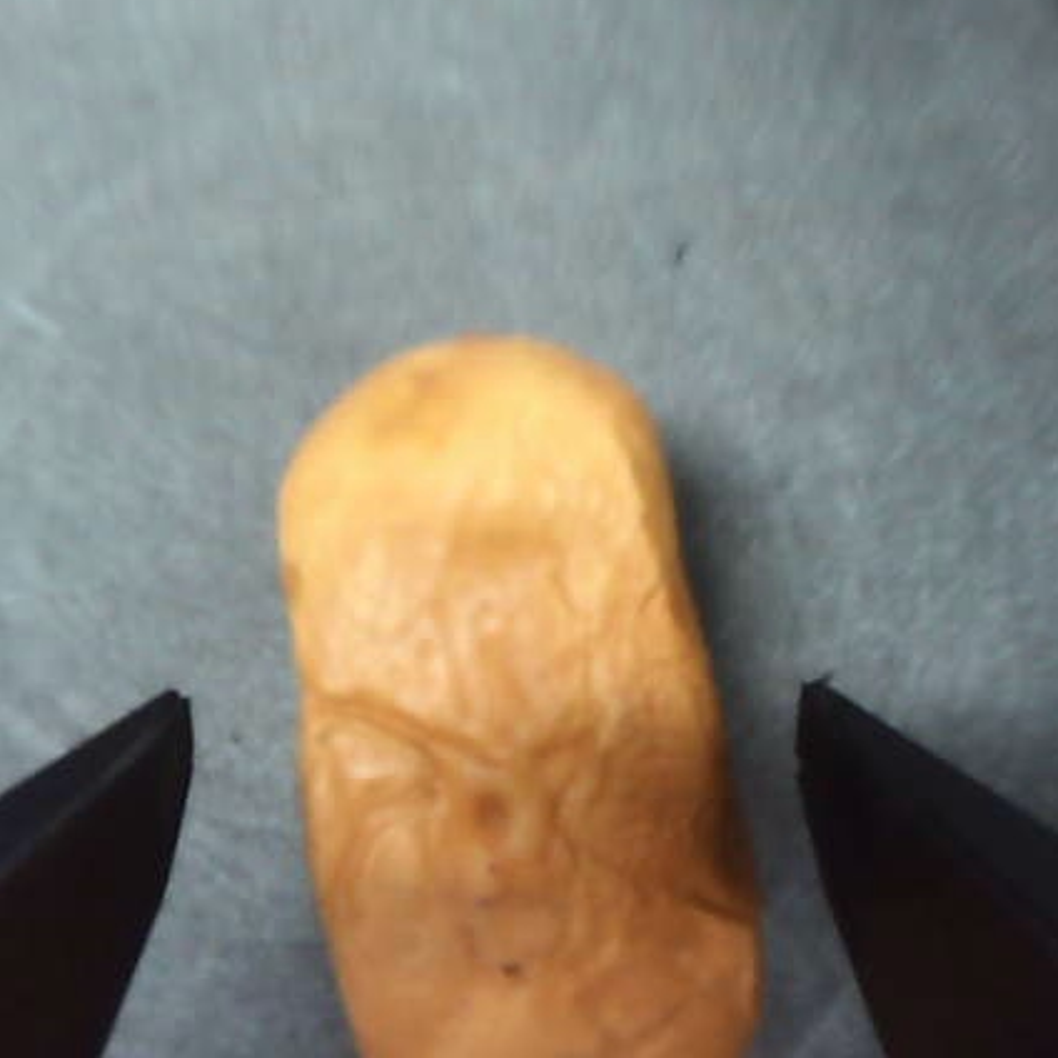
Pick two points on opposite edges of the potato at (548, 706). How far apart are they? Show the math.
True size ≈ 4.1 cm
Endpoints: (301, 752), (711, 676)
Apparent size = √((711 - 301)² + (752 - 676)²) = 417 px
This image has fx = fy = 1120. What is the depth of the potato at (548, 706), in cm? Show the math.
Distance from the camera = focal length · true size / apparent size = 1120 · 4.1 / 417 = 11.0 cm
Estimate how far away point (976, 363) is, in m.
0.176
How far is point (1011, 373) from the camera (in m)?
0.176
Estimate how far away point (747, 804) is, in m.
0.161
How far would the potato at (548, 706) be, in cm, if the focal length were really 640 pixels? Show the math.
Distance from the camera = focal length · true size / apparent size = 640 · 4.1 / 417 = 6.3 cm
